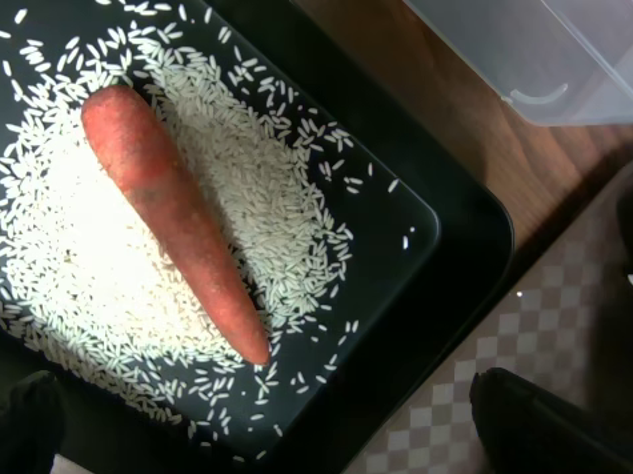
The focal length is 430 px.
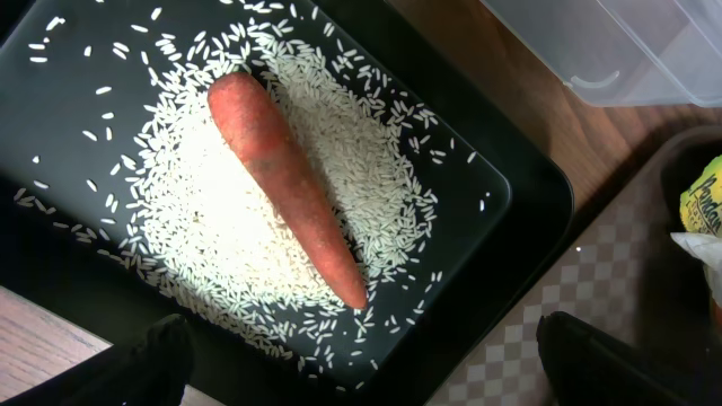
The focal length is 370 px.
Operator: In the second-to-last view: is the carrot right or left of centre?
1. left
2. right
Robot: 1
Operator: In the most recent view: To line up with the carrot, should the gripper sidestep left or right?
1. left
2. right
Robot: 1
